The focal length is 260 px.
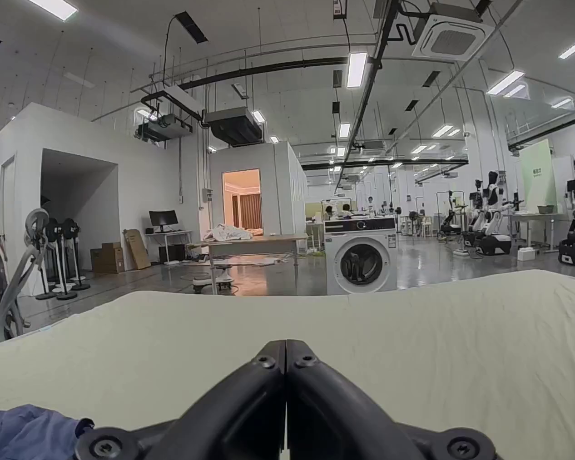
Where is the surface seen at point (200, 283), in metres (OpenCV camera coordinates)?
(-1.088, 0.667, 3.065)

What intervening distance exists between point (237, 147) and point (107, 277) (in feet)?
16.140

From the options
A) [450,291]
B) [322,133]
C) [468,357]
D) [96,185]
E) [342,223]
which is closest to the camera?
[468,357]

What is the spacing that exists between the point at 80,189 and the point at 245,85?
5.606 m

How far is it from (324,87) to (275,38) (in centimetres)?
289.0

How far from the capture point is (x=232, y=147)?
719.9cm

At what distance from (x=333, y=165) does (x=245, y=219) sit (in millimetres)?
3263

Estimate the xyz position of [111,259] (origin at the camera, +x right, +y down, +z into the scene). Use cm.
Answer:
(-365.5, 61.3, 451.2)

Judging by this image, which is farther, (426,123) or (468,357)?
(426,123)

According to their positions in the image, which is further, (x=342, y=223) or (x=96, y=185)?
(x=96, y=185)

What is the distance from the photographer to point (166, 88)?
3.901 m

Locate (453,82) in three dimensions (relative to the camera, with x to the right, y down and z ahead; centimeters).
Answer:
(437.4, -387.5, 515.5)

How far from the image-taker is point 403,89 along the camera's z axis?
748.8cm

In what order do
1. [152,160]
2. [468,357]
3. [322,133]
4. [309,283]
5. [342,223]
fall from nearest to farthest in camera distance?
[468,357] < [342,223] < [309,283] < [152,160] < [322,133]

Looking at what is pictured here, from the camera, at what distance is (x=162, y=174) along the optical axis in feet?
20.595

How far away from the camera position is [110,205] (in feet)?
15.454

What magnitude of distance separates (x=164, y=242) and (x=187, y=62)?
4.637 metres

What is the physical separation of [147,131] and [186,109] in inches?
52.50

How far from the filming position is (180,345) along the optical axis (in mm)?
584

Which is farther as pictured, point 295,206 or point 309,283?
point 295,206

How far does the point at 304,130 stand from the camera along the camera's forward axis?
9.225m

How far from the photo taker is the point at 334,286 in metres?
2.047

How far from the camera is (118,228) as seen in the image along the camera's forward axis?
469.5 centimetres
